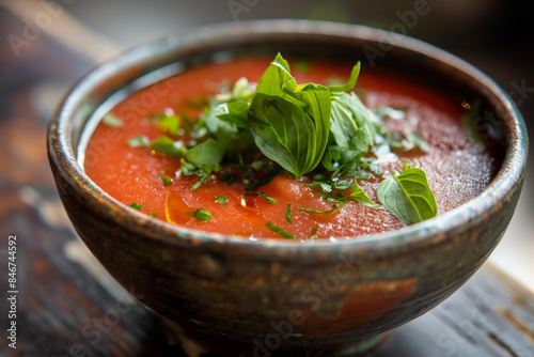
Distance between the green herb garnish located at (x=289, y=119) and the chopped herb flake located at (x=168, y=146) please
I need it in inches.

Approximately 1.9 inches.

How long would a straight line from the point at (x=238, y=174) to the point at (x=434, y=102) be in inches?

approx 3.7 inches

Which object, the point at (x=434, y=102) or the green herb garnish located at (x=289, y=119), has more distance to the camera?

The point at (x=434, y=102).

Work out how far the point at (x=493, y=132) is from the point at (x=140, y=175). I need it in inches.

It comes to 4.9 inches.

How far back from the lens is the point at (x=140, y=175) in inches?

It's roughly 12.0 inches from the lens.

